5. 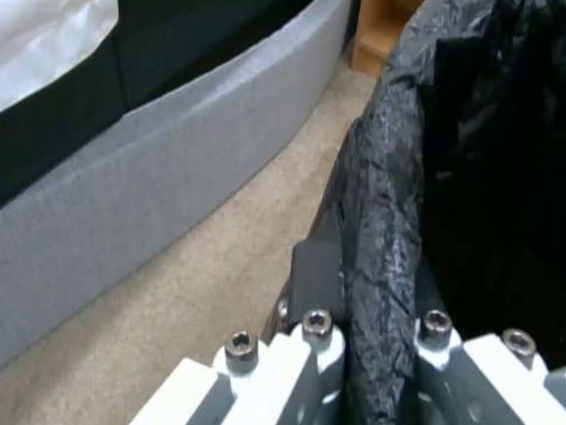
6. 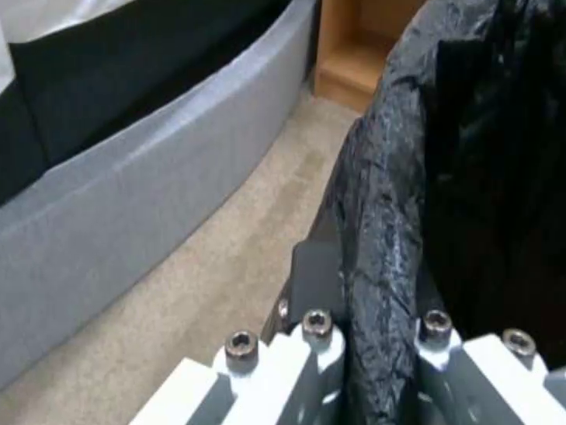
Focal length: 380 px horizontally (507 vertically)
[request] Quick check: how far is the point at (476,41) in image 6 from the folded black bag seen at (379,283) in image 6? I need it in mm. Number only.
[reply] 88
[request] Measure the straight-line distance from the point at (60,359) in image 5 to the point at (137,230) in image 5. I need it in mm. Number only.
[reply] 161
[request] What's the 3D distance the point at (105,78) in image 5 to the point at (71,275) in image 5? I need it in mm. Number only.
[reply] 201
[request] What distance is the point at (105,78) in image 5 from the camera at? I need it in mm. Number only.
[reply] 475
